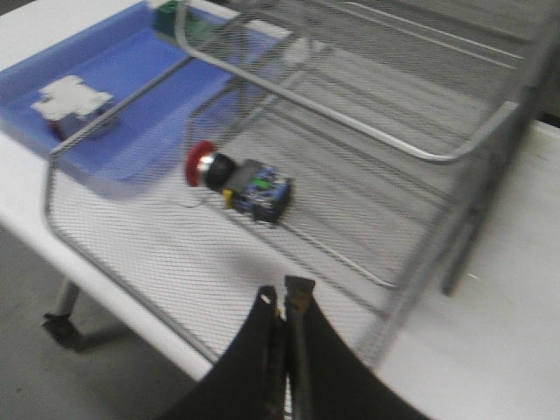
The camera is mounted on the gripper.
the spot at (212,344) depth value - 0.35 m
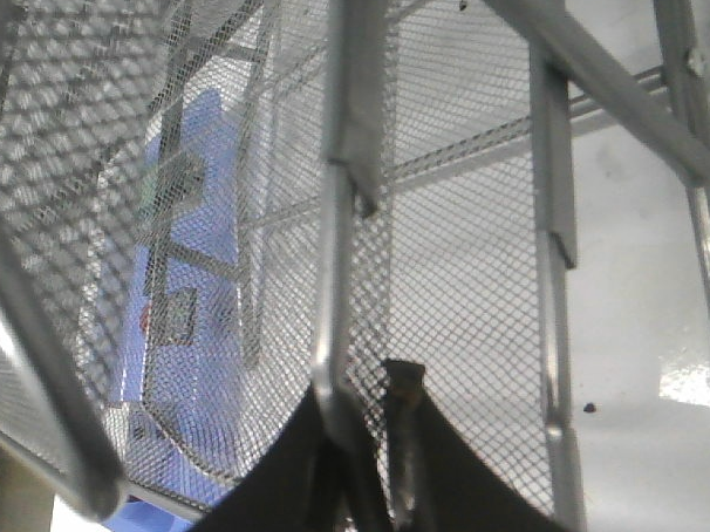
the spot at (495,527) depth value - 0.06 m
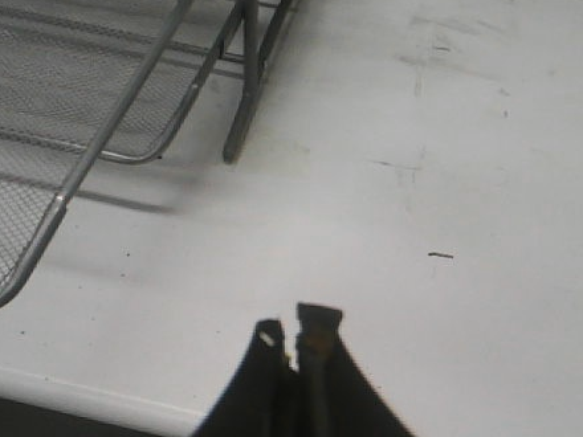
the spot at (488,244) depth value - 0.41 m
